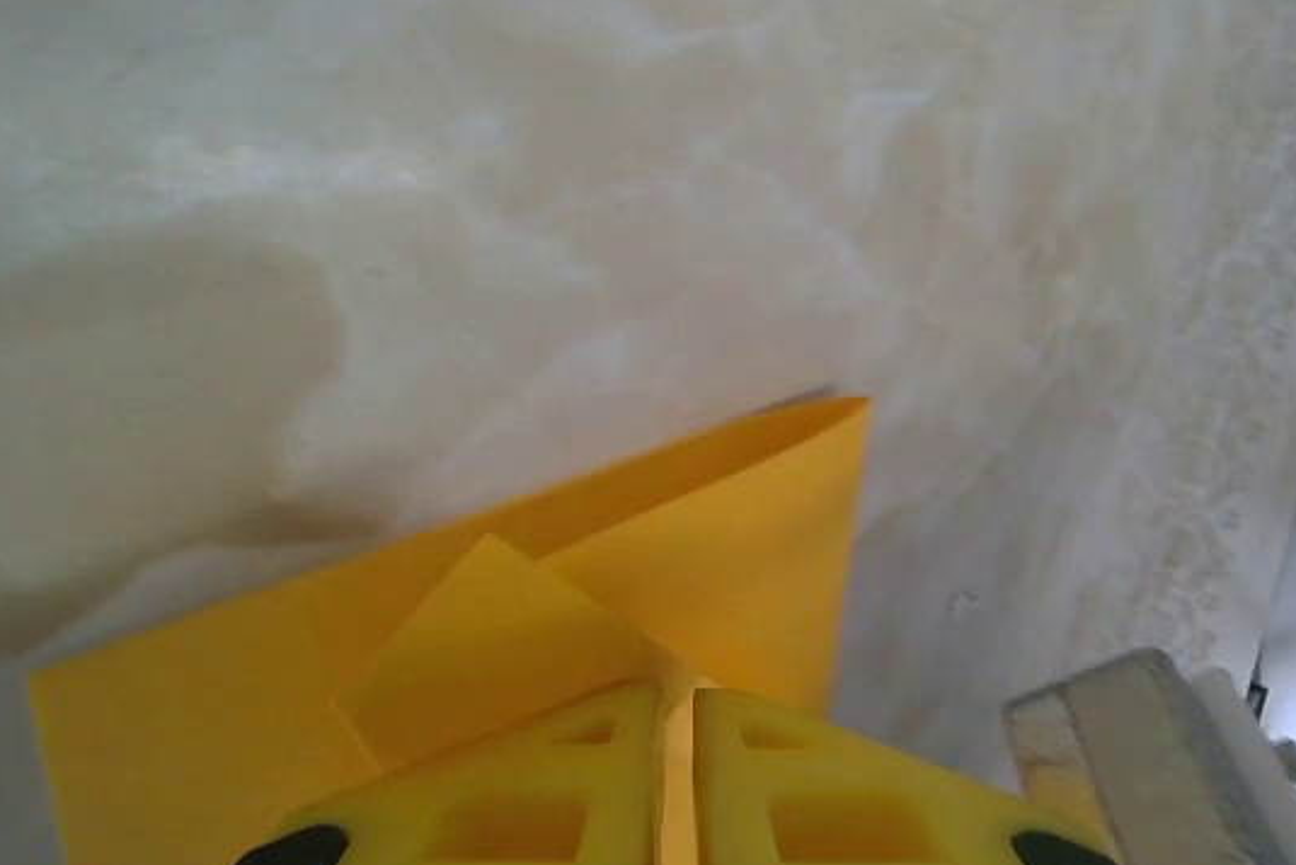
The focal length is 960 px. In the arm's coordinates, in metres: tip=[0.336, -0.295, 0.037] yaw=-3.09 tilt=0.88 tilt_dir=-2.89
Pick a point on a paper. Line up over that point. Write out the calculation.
Paper: at (199, 728)
Spot straight below the gripper: (564, 670)
Error right in the image ≈ -0.038 m
Error up in the image ≈ 0.014 m, ignoring height (the point only appears below the landing spot because of the viewpoint)
Image right, in the arm's axes = (cos(yaw), sin(yaw)) = (cos(-3.09), sin(-3.09)) = (-0.999, -0.052)
Image up, in the arm's axes = (-sin(yaw), cos(yaw)) = (0.052, -0.999)
Move = error right * image right + error up * image up = -0.038 * (-0.999, -0.052) + 0.014 * (0.052, -0.999) = (0.039, -0.012) m
Goal = tip + move = (0.336, -0.295) + (0.039, -0.012) = (0.375, -0.307) m
Distance to move = sqrt(0.039^2 + (-0.012)^2) = 0.041 m
Lined up before moving (within 0.02 m)? 0.041 >= 0.02, so no
